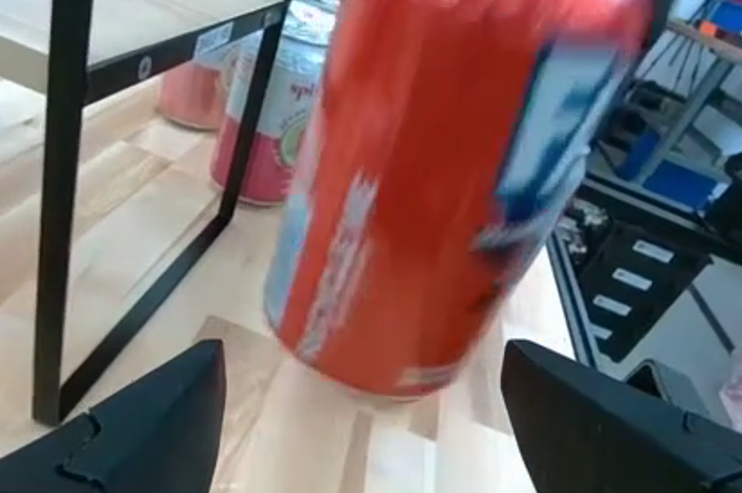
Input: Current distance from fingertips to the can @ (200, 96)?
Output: The can @ (200, 96) is located 418 millimeters from the end effector's fingertips.
